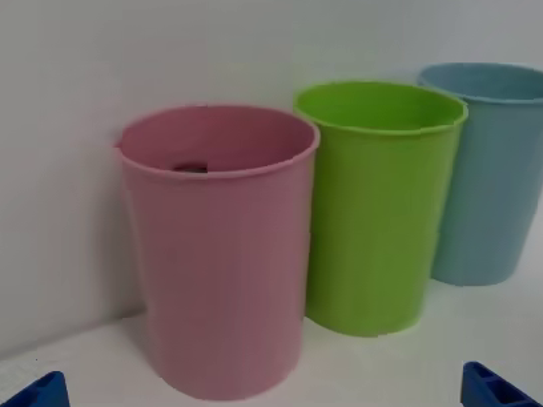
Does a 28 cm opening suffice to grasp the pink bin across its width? Yes.
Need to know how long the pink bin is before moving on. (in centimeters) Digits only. 26.7
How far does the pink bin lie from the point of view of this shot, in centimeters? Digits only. 37.1
